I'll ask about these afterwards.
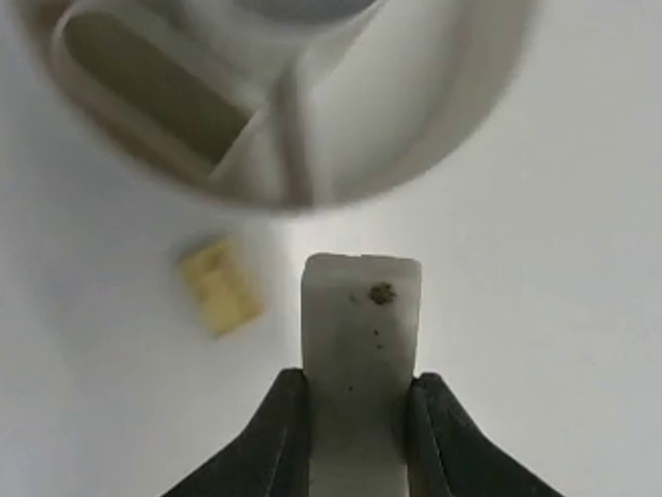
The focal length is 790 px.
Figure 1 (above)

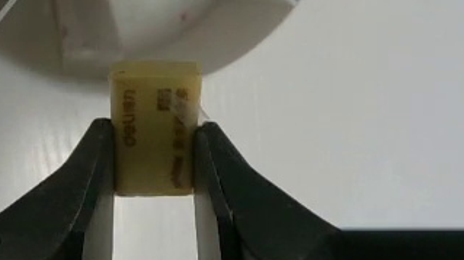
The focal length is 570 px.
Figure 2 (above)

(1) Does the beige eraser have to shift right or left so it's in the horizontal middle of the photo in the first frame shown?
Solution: right
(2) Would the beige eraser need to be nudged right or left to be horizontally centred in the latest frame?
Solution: right
